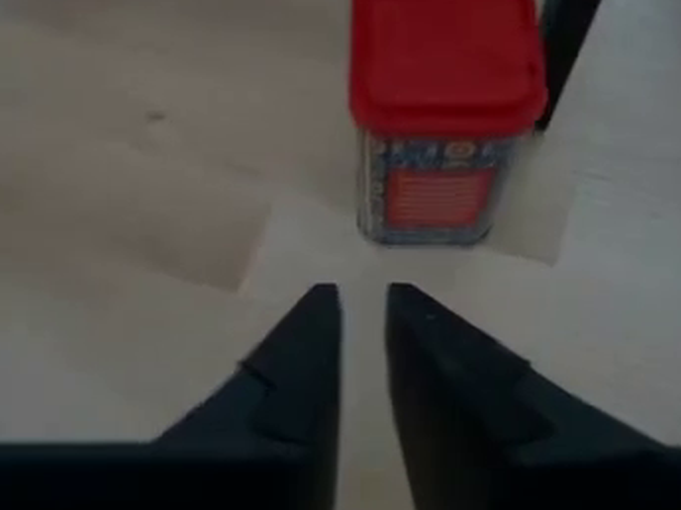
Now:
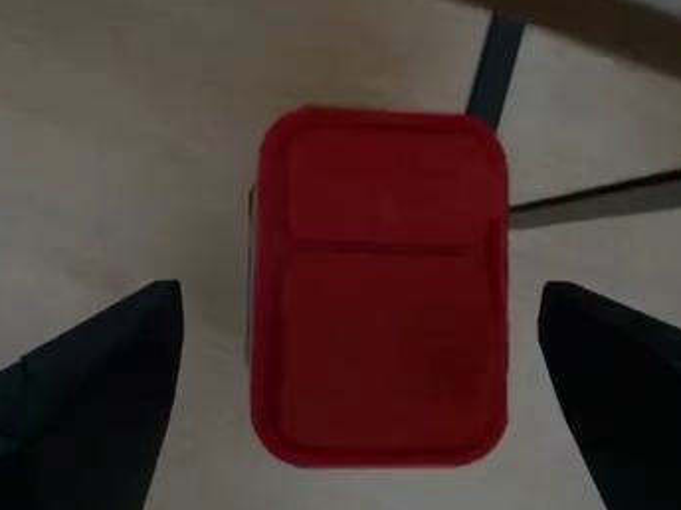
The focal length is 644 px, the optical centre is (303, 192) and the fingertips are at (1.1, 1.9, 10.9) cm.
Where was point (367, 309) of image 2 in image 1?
[430, 26]
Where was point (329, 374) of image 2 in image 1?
[404, 63]
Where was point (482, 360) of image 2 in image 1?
[520, 51]
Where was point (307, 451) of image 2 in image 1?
[391, 110]
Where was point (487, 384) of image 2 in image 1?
[527, 64]
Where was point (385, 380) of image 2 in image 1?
[446, 64]
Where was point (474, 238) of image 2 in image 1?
out of view
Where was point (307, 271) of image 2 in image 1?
[387, 9]
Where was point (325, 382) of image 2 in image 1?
[402, 67]
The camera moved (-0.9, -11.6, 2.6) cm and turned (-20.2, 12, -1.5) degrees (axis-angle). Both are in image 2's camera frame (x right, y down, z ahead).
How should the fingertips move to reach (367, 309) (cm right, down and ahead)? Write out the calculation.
Same point in image 1: (430, 26)
Lens distortion: small
Corrected for the turn = (430, 26) rotated by (20.2, -12, 1.5) degrees = (310, -244)
Parallax in y = -244 - 309 = -553 px
Pixels from centre = -244 - 192 = -436 px
Depth = (focal length · move down - pixels from centre · move ahead) / parallax = (644 · (-11.6) - (-436) · 2.6) / (-553) = (-7470.4 - (-1133.6)) / (-553) = -6336.8 / (-553) = 11.5 cm
Right of the camera = (x - centre x) · depth / focal length = (367 - 303) · 11.5 / 644 = 1.1 cm
Down from the camera = (y - centre y) · depth / focal length = (309 - 192) · 11.5 / 644 = 2.1 cm
From the fingertips = (right, down, depth) - fingertips = (1.1, 2.1, 11.5) - (1.1, 1.9, 10.9) = (0.0, 0.2, 0.6) cm
Between the fingers? yes
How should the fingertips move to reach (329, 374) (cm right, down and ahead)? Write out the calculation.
Same point in image 1: (404, 63)
Lens distortion: small
Corrected for the turn = (404, 63) rotated by (20.2, -12, 1.5) degrees = (279, -199)
Parallax in y = -199 - 374 = -573 px
Pixels from centre = -199 - 192 = -391 px
Depth = (focal length · move down - pixels from centre · move ahead) / parallax = (644 · (-11.6) - (-391) · 2.6) / (-573) = (-7470.4 - (-1016.6)) / (-573) = -6453.8 / (-573) = 11.3 cm
Right of the camera = (x - centre x) · depth / focal length = (329 - 303) · 11.3 / 644 = 0.5 cm
Down from the camera = (y - centre y) · depth / focal length = (374 - 192) · 11.3 / 644 = 3.2 cm
From the fingertips = (right, down, depth) - fingertips = (0.5, 3.2, 11.3) - (1.1, 1.9, 10.9) = (-0.6, 1.3, 0.4) cm
Between the fingers? maybe
